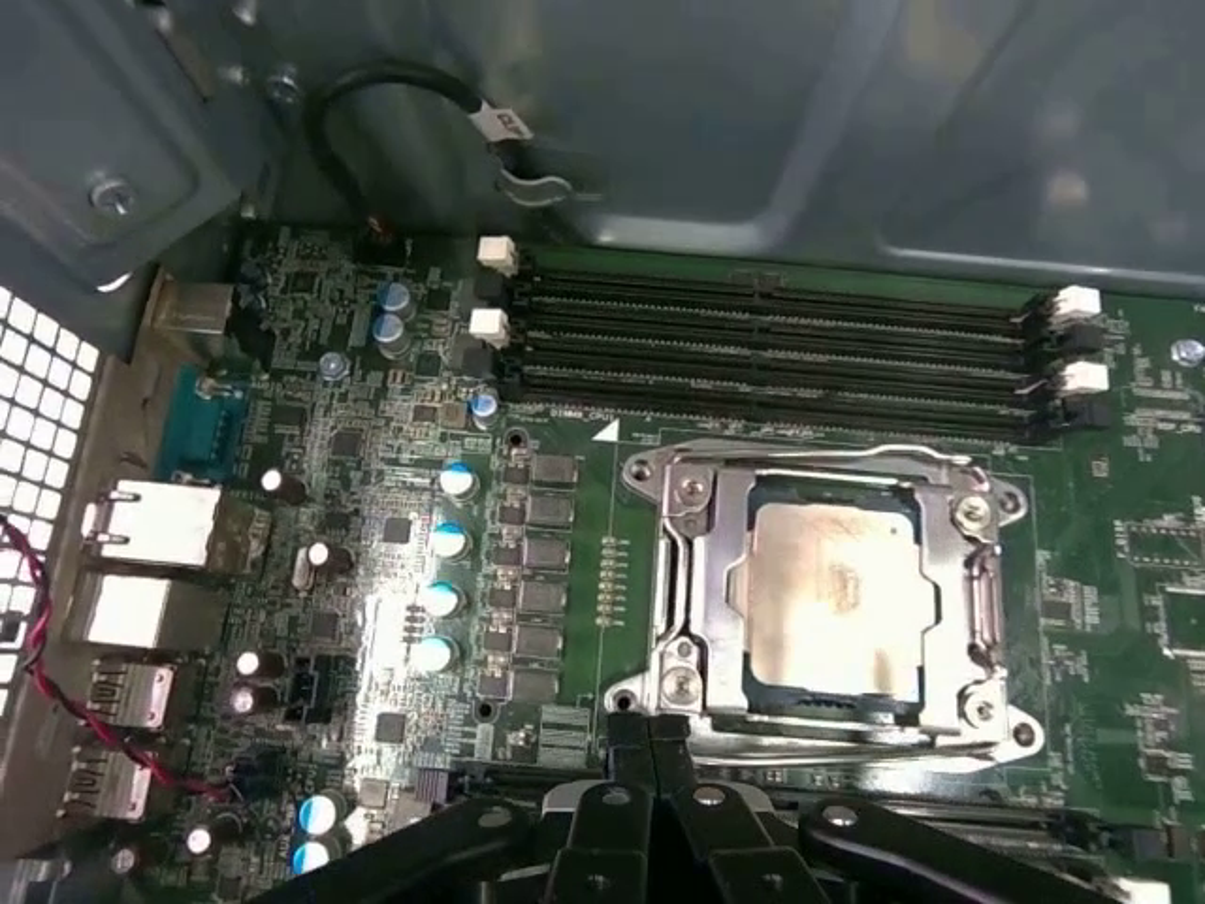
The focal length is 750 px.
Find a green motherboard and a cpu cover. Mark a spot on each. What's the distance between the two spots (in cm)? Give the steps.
Green motherboard: pixel (377, 567), depth ≈ 18.1 cm
Cpu cover: pixel (701, 586), depth ≈ 17.6 cm
Difference in the image plane ≈ 7.8 cm
Depth difference = 18.1 − 17.6 = 0.5 cm
Distance = √(difference in the image plane² + depth difference²) = √(7.8² + 0.5²) = 7.8 cm
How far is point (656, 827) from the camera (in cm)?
11.8
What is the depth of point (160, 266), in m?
0.169
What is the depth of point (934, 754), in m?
0.170
